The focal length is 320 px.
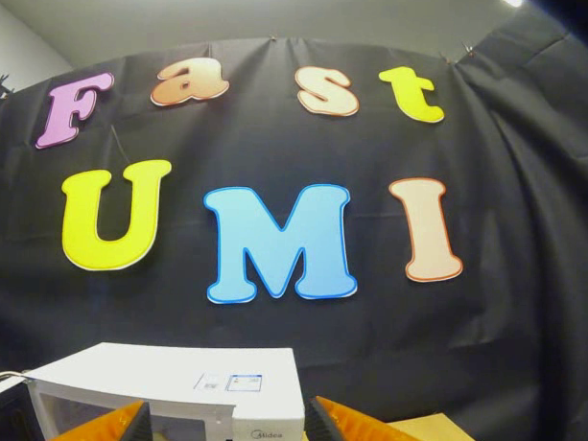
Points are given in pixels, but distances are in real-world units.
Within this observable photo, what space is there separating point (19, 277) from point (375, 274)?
93.8 cm

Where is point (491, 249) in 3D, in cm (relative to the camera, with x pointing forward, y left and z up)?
(74.5, -56.7, -5.7)

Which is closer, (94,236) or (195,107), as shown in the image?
(94,236)

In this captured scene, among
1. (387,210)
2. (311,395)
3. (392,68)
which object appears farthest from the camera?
(392,68)

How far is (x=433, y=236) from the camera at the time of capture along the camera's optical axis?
74.6 centimetres

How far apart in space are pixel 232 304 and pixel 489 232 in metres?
0.740

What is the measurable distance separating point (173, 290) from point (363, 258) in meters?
0.449

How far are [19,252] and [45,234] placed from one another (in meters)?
0.112

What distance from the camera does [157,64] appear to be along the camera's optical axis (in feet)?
2.796

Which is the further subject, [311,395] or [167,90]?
[167,90]

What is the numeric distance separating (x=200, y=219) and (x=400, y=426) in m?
0.741

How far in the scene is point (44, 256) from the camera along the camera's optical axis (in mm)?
607

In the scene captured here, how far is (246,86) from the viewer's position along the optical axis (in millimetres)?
847

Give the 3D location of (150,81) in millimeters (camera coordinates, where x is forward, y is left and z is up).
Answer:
(822, 415, 530)

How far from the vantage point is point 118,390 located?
10.59 inches

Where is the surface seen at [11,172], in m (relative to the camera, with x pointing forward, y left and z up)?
(0.672, 0.865, 0.240)

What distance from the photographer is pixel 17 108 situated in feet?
2.485

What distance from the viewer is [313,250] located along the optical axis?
2.312 feet

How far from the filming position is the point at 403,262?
71.8 cm

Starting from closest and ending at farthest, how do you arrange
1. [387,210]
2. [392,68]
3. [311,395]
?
[311,395] < [387,210] < [392,68]

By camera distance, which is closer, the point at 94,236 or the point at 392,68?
the point at 94,236

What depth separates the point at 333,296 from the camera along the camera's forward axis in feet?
2.214

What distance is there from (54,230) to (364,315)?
0.826m
